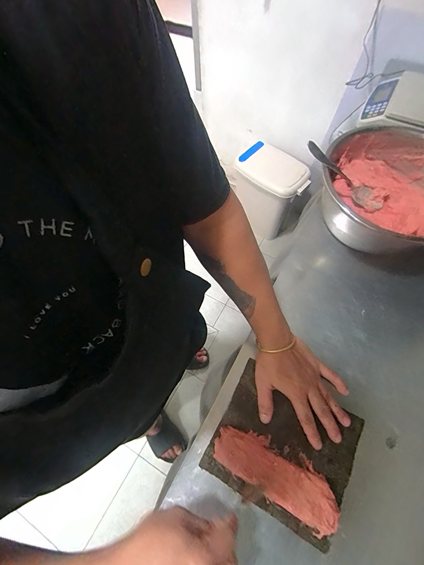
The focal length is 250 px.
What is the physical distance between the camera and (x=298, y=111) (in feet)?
3.862

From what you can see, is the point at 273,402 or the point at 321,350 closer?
the point at 273,402

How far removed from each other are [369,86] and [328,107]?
0.695ft

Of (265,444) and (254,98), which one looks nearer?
(265,444)

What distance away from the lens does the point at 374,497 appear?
0.371 m

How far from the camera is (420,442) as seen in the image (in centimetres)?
39.7

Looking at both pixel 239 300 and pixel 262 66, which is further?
pixel 262 66

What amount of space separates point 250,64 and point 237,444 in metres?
1.484

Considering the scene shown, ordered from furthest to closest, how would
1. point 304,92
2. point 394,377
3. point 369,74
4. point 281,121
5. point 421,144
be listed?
point 281,121 > point 304,92 > point 369,74 > point 421,144 > point 394,377

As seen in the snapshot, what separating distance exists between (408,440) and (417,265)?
13.68 inches

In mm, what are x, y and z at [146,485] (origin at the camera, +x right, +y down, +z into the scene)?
(-267, 827, 1008)

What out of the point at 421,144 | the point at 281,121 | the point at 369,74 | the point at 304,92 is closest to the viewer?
the point at 421,144

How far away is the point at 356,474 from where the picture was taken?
0.380m

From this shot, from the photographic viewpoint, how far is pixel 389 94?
0.683m

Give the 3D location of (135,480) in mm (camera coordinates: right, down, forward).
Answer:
(-312, 811, 1014)

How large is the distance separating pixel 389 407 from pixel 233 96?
1.463 m

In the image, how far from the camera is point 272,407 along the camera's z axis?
1.308 feet

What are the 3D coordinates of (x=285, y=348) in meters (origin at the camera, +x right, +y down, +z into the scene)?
(0.120, 0.108, 0.403)

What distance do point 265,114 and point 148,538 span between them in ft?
5.117

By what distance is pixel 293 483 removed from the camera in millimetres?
362

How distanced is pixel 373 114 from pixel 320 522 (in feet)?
2.935

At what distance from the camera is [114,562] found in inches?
8.83

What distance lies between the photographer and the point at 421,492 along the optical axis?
373 millimetres
